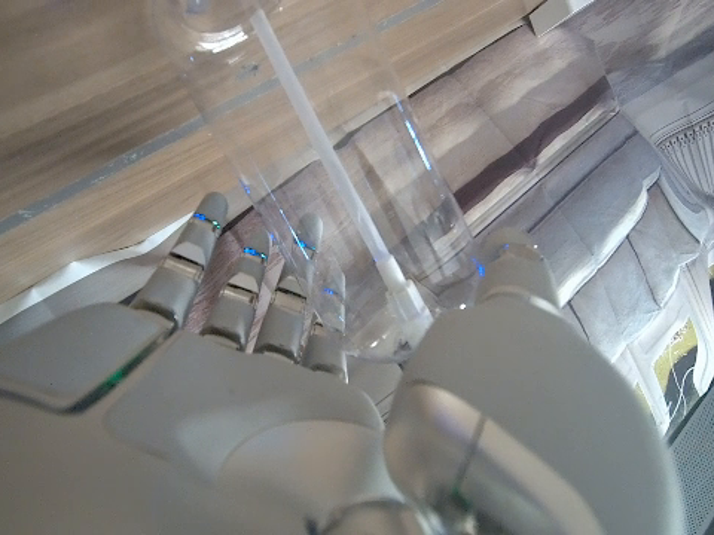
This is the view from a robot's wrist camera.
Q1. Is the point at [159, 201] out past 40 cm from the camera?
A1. No

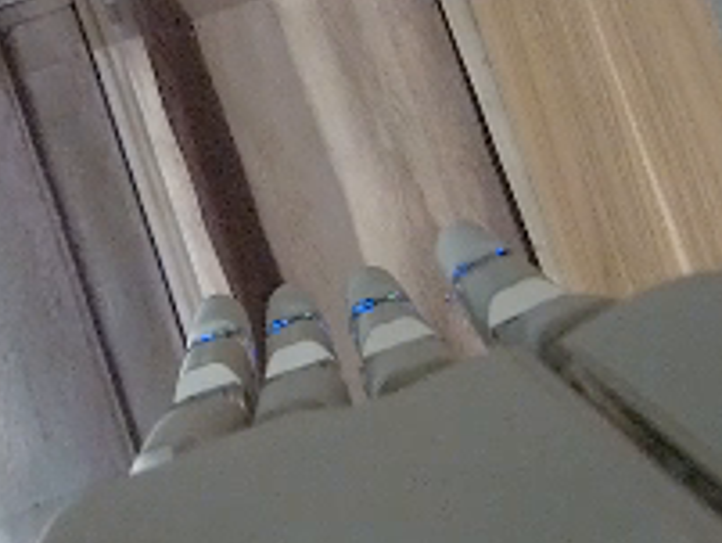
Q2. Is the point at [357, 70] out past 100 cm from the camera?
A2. No

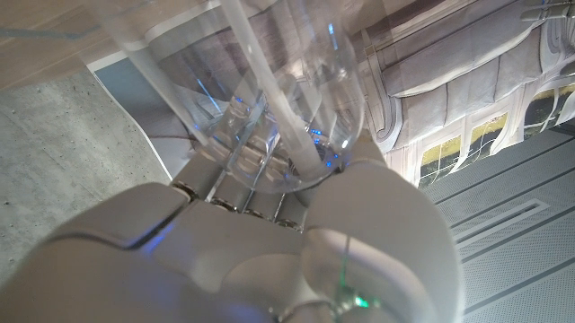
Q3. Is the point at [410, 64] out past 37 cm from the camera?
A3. Yes

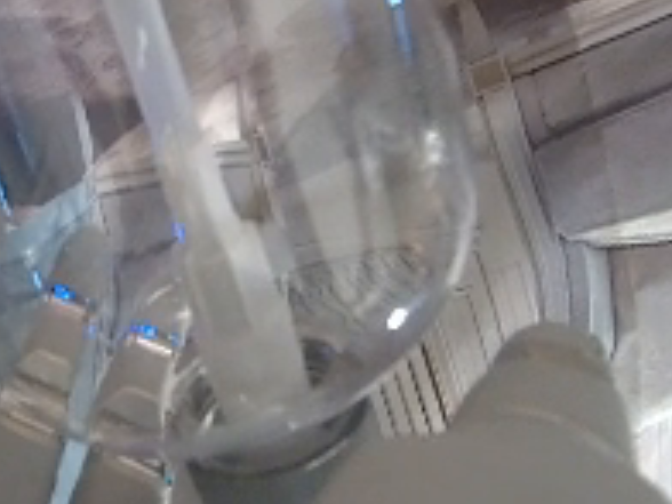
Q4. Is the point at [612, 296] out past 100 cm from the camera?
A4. No

